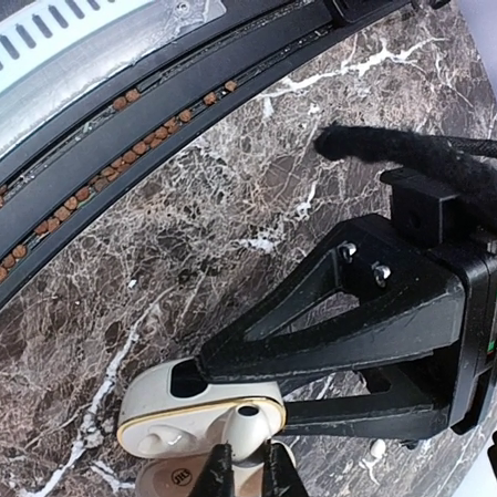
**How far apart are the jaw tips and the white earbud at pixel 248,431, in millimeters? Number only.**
10

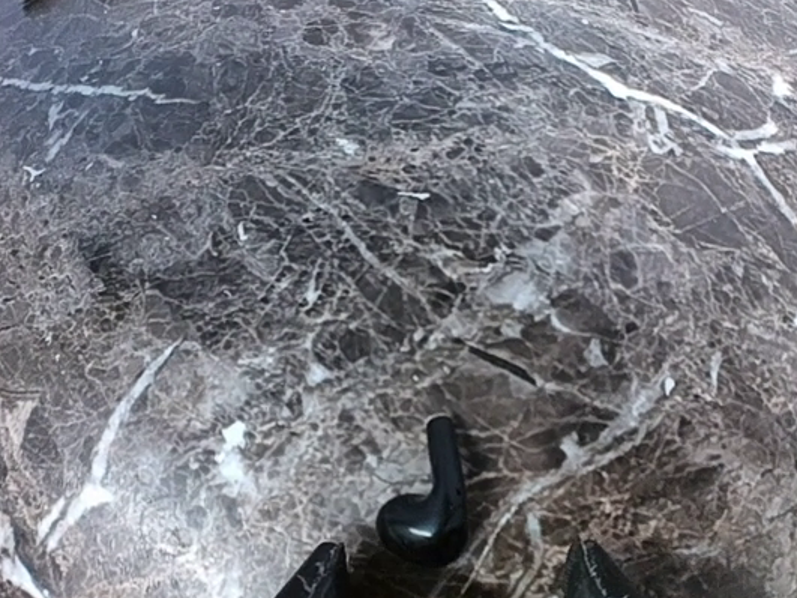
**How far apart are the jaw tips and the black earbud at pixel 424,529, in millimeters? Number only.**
11

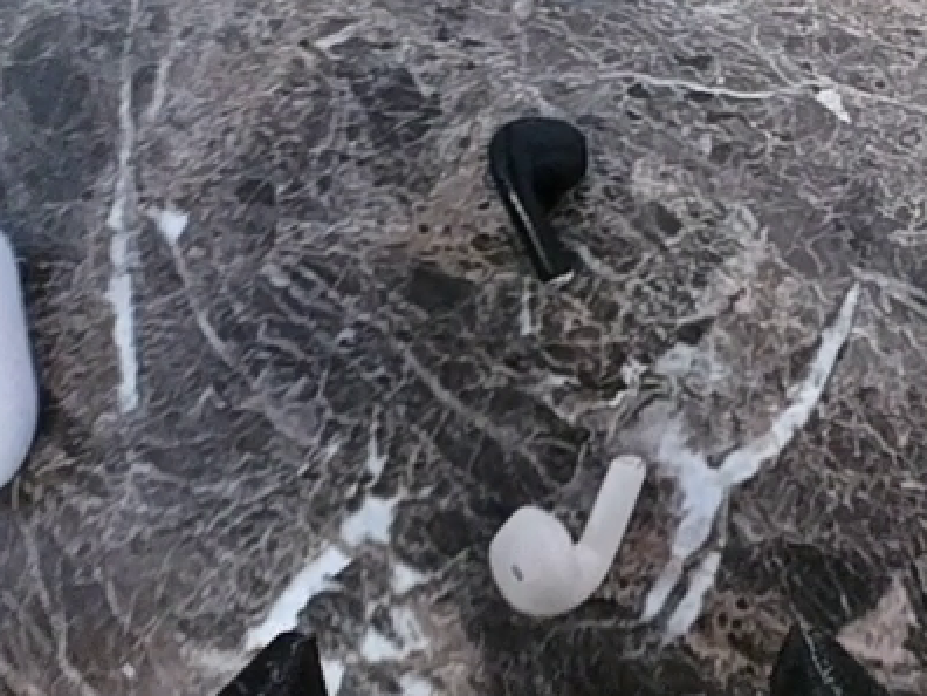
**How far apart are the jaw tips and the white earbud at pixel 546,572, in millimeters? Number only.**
33

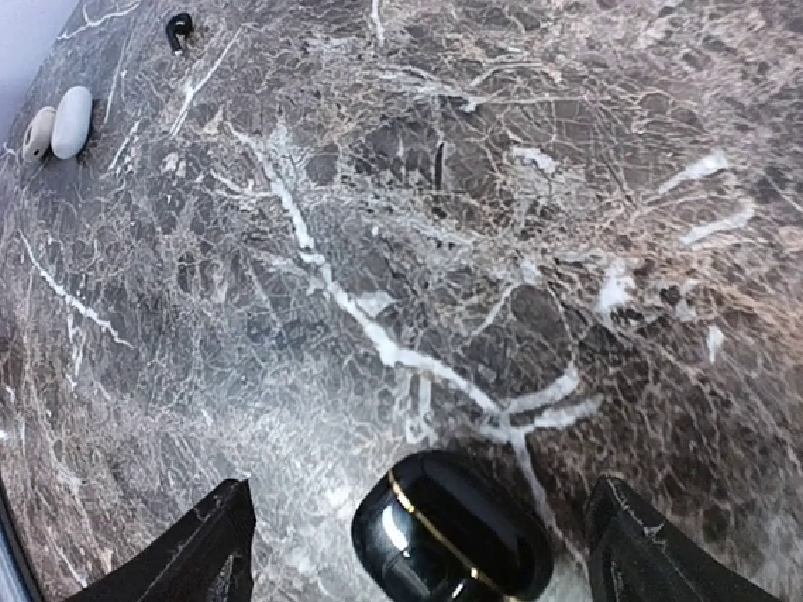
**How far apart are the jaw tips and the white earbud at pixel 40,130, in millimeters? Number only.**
450

